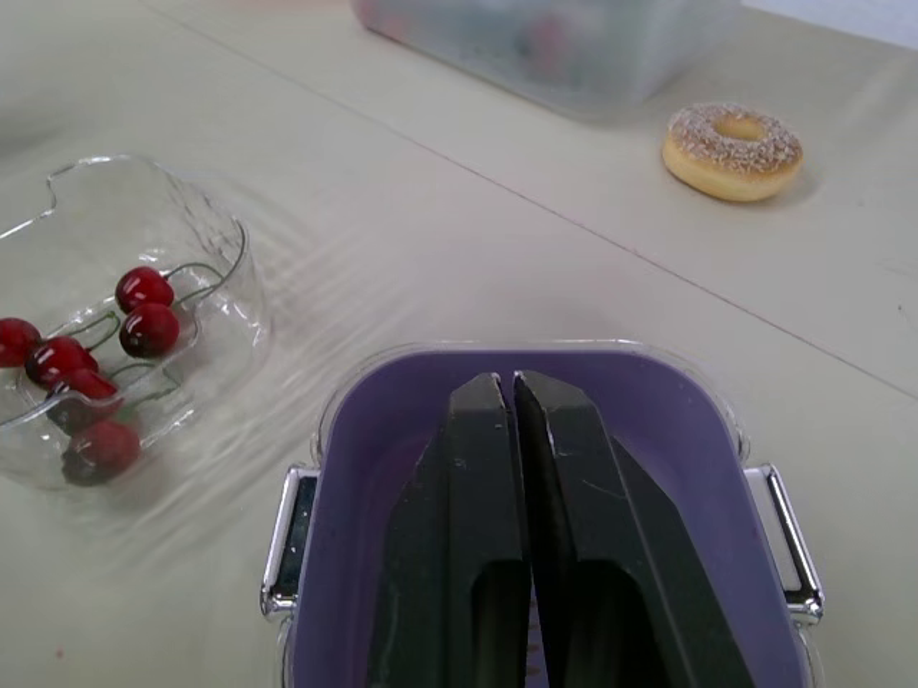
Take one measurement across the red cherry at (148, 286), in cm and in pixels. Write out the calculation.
True size ≈ 2.9 cm
Edges: (115, 293), (168, 283)
Apparent size = √((168 - 115)² + (293 - 283)²) = 54 px
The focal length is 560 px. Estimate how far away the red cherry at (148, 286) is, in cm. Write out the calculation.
Distance = focal length · true size / apparent size = 560 · 2.9 / 54 = 30.1 cm
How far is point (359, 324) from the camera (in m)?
0.32
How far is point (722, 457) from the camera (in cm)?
19.1
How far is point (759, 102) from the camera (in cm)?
44.1
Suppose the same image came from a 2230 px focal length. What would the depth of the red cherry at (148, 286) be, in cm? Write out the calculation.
Distance = focal length · true size / apparent size = 2230 · 2.9 / 54 = 119.8 cm
